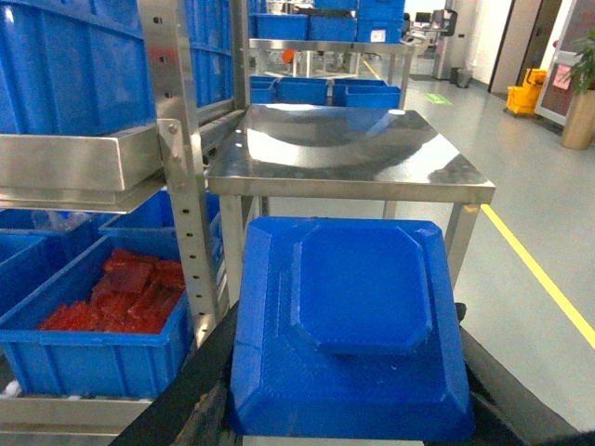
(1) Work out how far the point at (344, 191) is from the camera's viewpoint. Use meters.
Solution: 0.733 m
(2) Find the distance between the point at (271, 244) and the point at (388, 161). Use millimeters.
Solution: 794 mm
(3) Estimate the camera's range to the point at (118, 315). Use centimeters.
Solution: 90.6 cm
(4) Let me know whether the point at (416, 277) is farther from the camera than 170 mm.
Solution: No
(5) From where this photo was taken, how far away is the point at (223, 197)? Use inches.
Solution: 29.0 in
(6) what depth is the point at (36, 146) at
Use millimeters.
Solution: 461 mm
